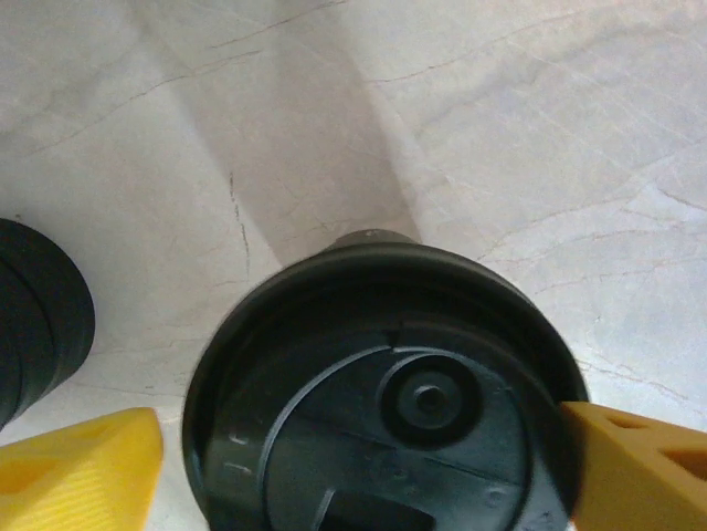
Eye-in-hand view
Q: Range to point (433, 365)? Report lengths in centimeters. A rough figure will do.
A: 8cm
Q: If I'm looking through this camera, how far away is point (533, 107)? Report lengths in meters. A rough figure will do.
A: 0.18m
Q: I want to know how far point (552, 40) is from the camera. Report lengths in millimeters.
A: 170mm
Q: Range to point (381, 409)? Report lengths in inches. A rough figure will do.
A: 3in
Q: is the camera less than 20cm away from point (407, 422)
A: yes
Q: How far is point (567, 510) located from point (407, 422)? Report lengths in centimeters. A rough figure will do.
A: 4cm
